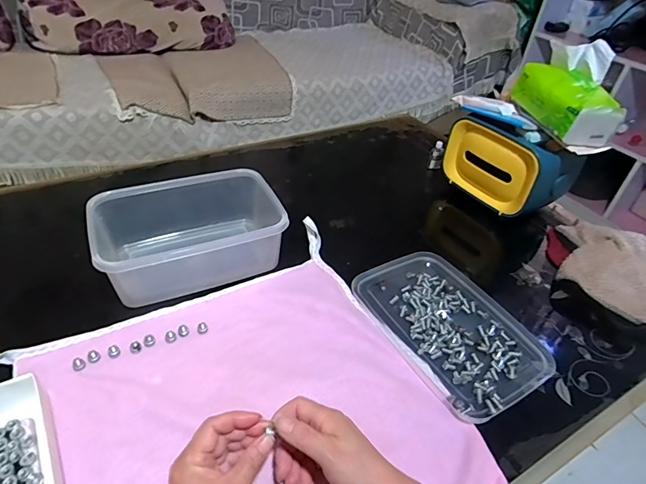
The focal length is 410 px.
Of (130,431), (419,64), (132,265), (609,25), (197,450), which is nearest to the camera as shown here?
(197,450)

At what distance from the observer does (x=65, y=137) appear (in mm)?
1090

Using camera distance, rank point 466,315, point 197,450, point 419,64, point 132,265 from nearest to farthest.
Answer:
point 197,450
point 132,265
point 466,315
point 419,64

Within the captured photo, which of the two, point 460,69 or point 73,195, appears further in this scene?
point 460,69

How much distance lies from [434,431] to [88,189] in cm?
66.4

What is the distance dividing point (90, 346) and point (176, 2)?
4.623 ft

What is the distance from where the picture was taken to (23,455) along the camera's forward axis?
1.244 ft

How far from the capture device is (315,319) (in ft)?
1.71

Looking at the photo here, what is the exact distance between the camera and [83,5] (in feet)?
4.48

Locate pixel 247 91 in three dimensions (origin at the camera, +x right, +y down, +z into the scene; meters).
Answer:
(-0.240, -0.479, 1.305)

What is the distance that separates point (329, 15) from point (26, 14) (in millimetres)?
1325

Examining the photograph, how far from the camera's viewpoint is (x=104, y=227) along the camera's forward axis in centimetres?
56.4

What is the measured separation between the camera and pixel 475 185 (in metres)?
0.75

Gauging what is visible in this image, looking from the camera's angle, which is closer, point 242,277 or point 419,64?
point 242,277

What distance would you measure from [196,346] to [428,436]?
0.28 metres

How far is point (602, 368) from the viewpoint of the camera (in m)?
0.51

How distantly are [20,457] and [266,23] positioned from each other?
6.439 feet

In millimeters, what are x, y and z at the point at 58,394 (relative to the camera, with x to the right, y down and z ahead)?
(-273, 158, 423)

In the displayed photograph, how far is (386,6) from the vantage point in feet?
7.05

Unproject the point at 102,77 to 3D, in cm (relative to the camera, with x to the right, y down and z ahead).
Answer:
(-66.9, -50.1, 124.4)

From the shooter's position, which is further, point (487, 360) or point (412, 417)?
point (487, 360)

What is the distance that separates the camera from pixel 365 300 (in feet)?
1.81

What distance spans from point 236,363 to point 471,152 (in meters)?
0.54
